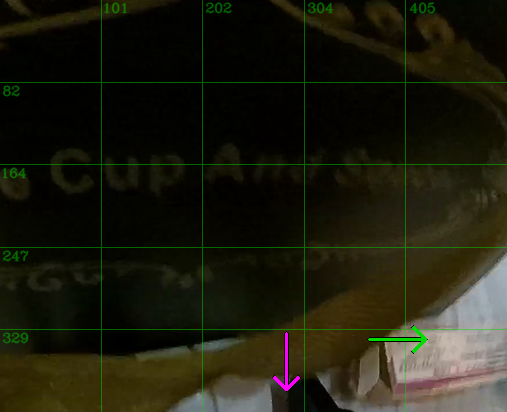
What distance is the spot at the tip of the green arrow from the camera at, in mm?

116

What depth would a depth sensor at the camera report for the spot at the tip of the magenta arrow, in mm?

106

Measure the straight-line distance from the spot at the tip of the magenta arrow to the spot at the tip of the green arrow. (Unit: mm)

56

